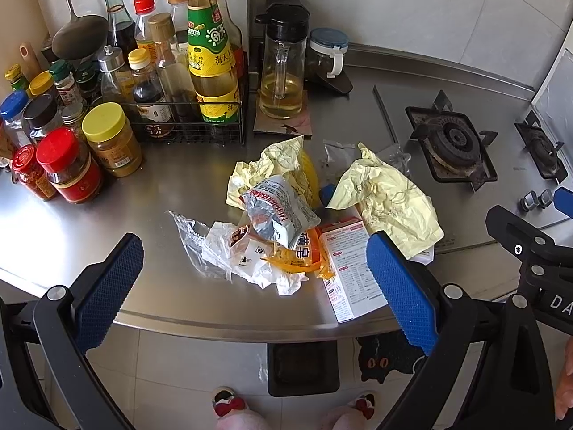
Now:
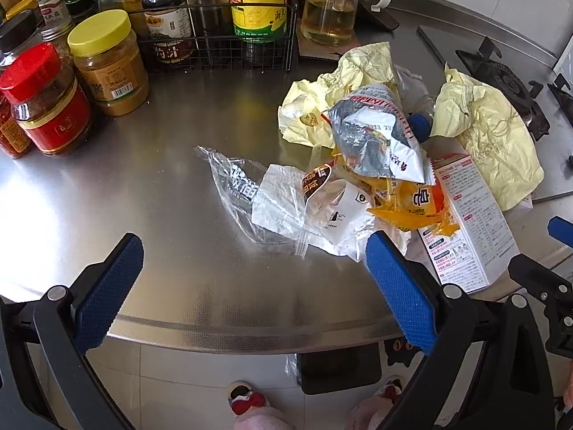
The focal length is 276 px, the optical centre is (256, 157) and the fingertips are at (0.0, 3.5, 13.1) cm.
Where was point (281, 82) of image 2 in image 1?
[238, 152]
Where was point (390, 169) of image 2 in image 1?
[274, 236]
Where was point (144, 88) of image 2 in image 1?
[138, 158]
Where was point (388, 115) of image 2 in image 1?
[270, 205]
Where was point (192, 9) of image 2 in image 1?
[169, 104]
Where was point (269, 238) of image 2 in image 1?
[212, 268]
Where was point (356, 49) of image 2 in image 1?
[273, 146]
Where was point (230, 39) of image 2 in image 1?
[197, 124]
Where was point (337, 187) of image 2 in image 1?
[246, 242]
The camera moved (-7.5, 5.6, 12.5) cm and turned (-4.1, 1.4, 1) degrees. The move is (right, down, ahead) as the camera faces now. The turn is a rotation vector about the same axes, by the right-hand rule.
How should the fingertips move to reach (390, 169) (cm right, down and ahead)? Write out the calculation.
Same point in image 1: (274, 236)
Lens distortion: too large to triangulate
Depth by eye ≈ 16.7 cm
Right of the camera ≈ 8.9 cm
Down from the camera ≈ 0.8 cm
Offset = (right, down, depth) − fingertips = (8.9, 0.8, 16.7) − (0.0, 3.5, 13.1) = (8.9, -2.7, 3.6) cm
Between the fingers? no
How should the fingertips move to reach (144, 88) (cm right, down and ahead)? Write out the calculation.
Same point in image 1: (138, 158)
Lens distortion: too large to triangulate
Depth by eye ≈ 29.7 cm
Right of the camera ≈ -13.2 cm
Down from the camera ≈ -8.1 cm
Offset = (right, down, depth) − fingertips = (-13.2, -8.1, 29.7) − (0.0, 3.5, 13.1) = (-13.2, -11.6, 16.6) cm
Between the fingers? no
